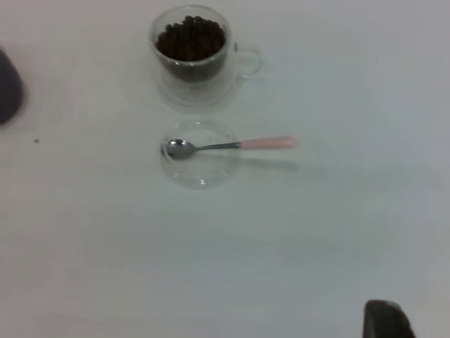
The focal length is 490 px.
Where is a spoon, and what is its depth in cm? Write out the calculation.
Pixel: (180, 150)
Endpoints: (164, 149), (293, 146)
Span in pixels = sqrt((293 - 164)^2 + (149 - 146)^2) = 129 px
Real span: about 14.0 cm
Depth = focal length * real span / span in pixels = 490 * 14.0 / 129 = 53.2 cm
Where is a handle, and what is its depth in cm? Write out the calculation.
Pixel: (273, 142)
Endpoints: (240, 144), (294, 141)
Span in pixels = sqrt((294 - 240)^2 + (144 - 141)^2) = 54 px
Real span: about 6.0 cm
Depth = focal length * real span / span in pixels = 490 * 6.0 / 54 = 54.4 cm
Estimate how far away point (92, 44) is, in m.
0.607
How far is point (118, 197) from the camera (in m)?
0.511
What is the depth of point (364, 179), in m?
0.527
